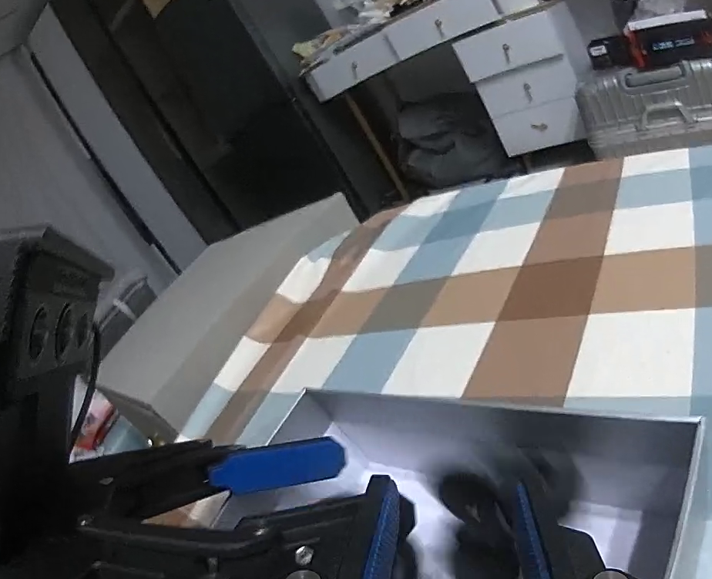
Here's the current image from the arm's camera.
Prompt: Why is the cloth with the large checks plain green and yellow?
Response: It isn't green and yellow; the checked cloth is brown, blue and white.

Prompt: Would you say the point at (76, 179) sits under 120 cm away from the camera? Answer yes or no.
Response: no

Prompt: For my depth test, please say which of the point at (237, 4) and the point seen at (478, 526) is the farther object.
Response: I think the point at (237, 4).

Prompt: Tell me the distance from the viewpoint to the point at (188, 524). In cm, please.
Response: I'd say 30.9 cm.

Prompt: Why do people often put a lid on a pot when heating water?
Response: A lid keeps the heat in, so the water boils sooner.

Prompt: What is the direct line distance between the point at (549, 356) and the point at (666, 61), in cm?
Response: That's roughly 112.5 cm.

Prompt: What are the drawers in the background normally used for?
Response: Drawers are normally used for storing small belongings and keeping them tidy.

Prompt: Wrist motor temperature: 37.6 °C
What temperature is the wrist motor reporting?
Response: The wrist motor is reporting 37.6 °C.

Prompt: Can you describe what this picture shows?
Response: Black gripper parts with blue pads reach over an open grey box on a checked cloth, with a white desk with drawers and a silver case in the background.

